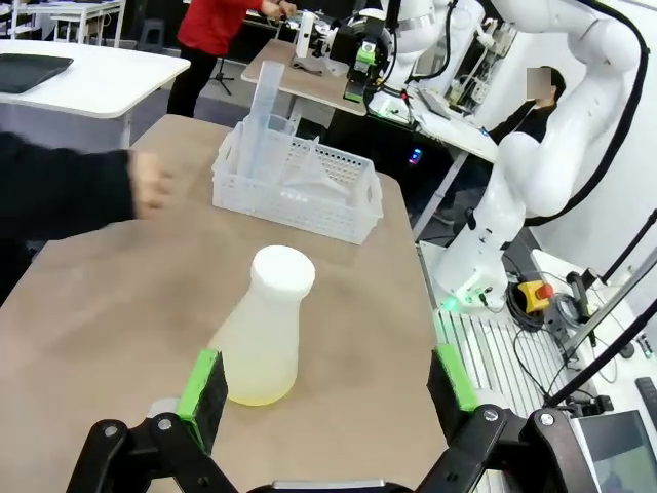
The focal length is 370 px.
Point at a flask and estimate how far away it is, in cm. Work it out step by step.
Position in the image: (263, 334)
Edge pixels: (226, 318), (299, 331)
Size in the image = sqrt((299 - 226)^2 + (331 - 318)^2) = 74 px
Physical size: about 6.9 cm
Depth = focal length * physical size / size in the image = 370 * 6.9 / 74 = 34.5 cm
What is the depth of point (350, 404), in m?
0.410
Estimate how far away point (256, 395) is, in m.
0.360
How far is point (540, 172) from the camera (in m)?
0.600
